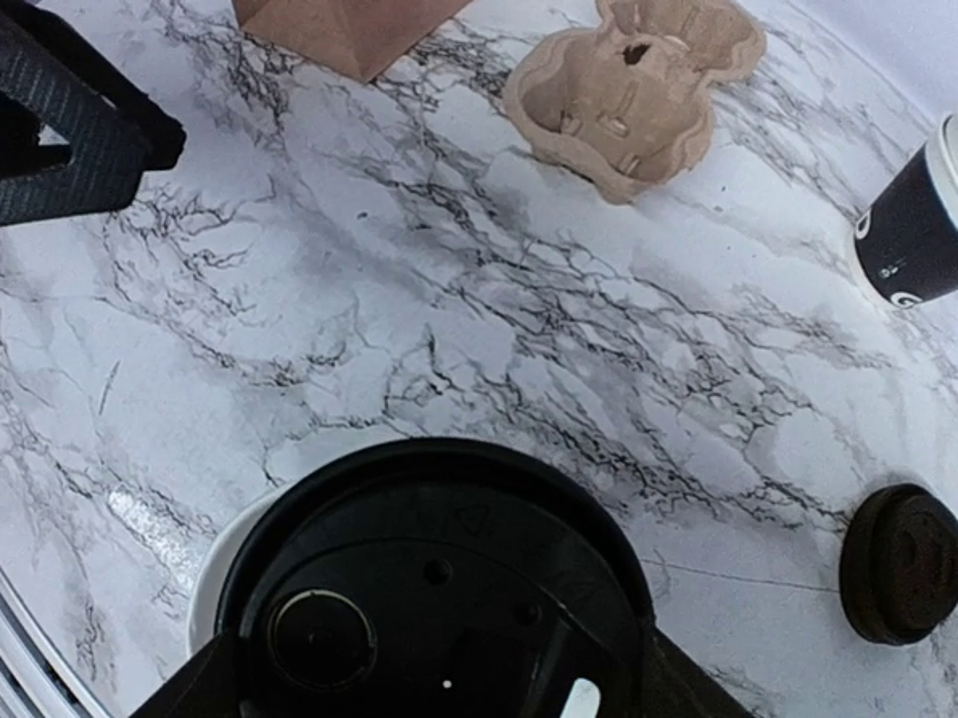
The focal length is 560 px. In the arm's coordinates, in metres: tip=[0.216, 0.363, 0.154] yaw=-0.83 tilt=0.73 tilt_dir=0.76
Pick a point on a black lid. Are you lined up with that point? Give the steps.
Black lid: pixel (899, 562)
Where the gripper would land, going straight down: (436, 663)
Offset right in the picture ≈ 0.234 m
Offset up in the picture ≈ -0.011 m, after correcting for the viewing angle (in raw pixels, the point is above the landing spot)
Picture right, in the arm's axes = (cos(yaw), sin(yaw)) = (cos(-0.83), sin(-0.83)) = (0.675, -0.738)
Picture up, in the arm's axes = (-sin(yaw), cos(yaw)) = (0.738, 0.675)
Move = offset right · picture right + offset up · picture up = 0.234 · (0.675, -0.738) + (-0.011) · (0.738, 0.675) = (0.150, -0.180) m
Target = tip + move = (0.216, 0.363) + (0.150, -0.180) = (0.366, 0.183) m
Distance to move = √(0.150² + (-0.180)²) = 0.234 m
Lined up (within 0.02 m)? 0.234 ≥ 0.02, so no
